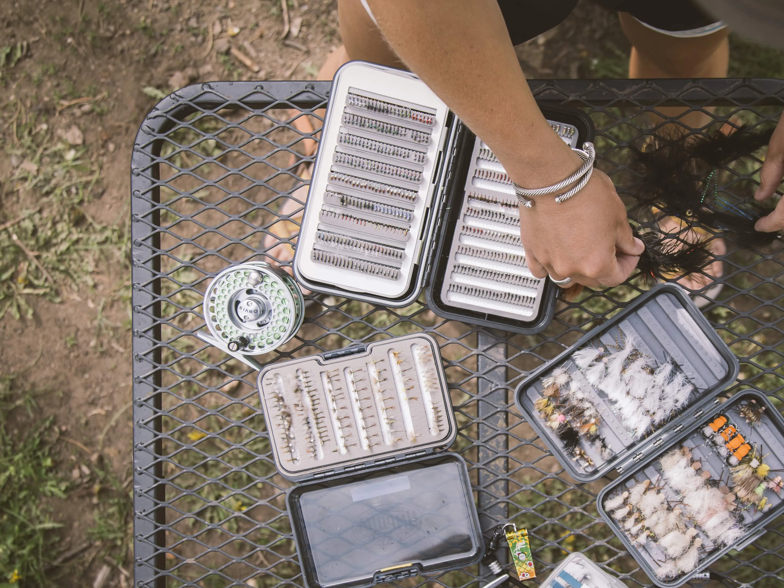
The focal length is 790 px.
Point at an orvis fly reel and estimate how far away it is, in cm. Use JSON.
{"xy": [253, 307], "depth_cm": 58.1}
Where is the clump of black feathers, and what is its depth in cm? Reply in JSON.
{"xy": [692, 200], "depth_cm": 59.0}
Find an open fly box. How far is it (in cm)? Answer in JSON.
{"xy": [667, 435], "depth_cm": 57.8}
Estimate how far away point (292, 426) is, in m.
0.592
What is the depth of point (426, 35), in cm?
40.3
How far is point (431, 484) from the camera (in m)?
0.597
